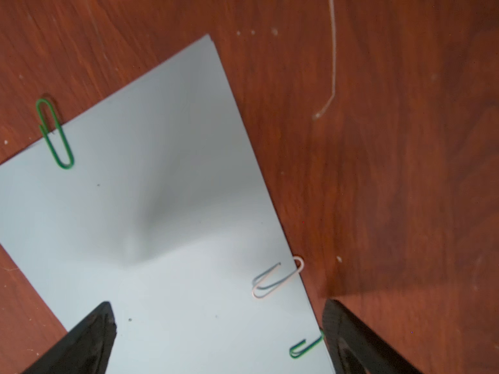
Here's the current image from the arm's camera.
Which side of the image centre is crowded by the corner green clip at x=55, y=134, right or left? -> Left
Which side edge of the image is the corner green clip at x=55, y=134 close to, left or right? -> Left
